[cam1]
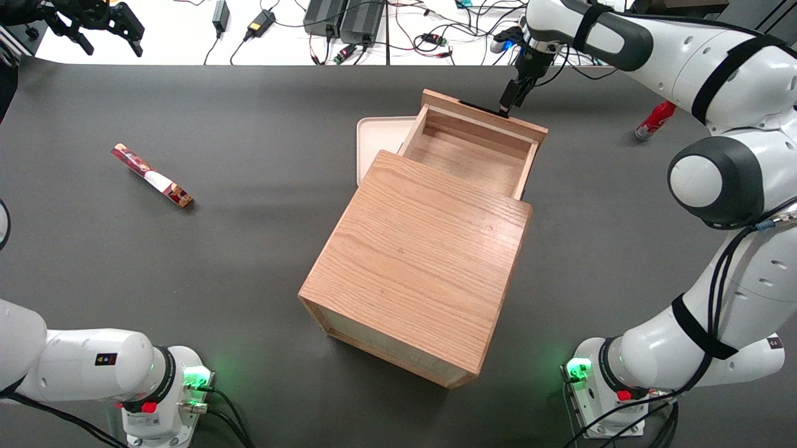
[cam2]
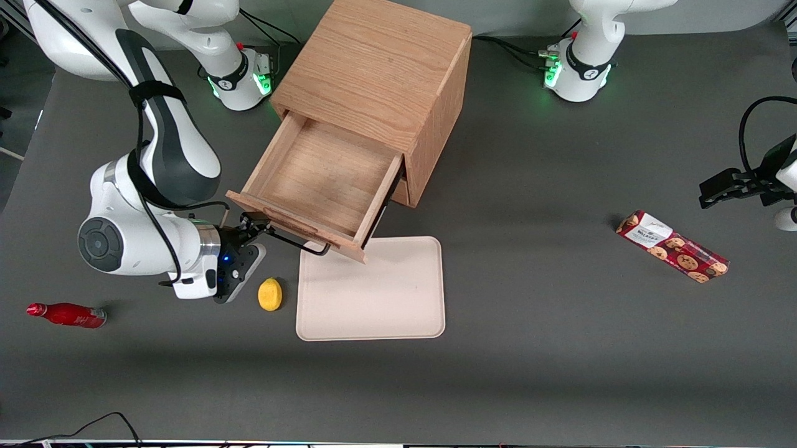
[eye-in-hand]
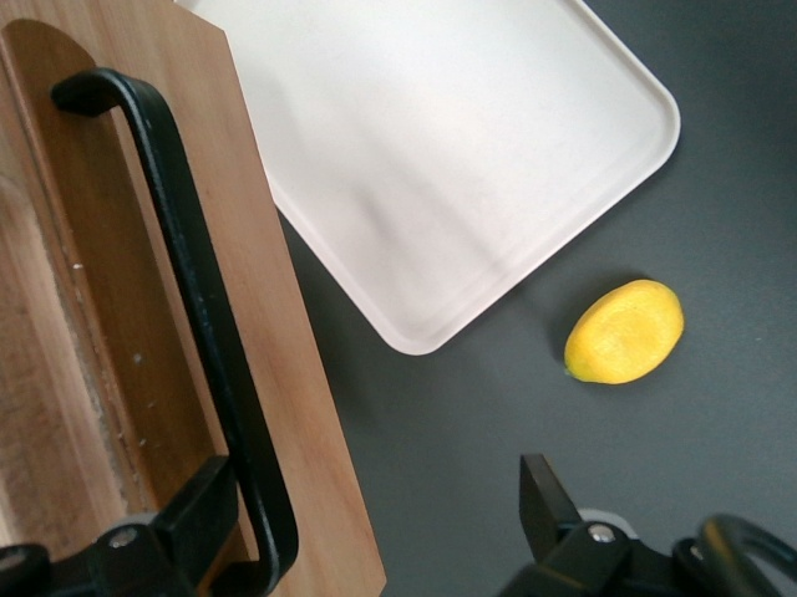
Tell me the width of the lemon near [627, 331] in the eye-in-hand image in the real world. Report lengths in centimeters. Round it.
6 cm
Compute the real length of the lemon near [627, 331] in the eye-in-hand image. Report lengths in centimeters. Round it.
8 cm
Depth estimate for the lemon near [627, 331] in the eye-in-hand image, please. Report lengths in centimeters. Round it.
31 cm
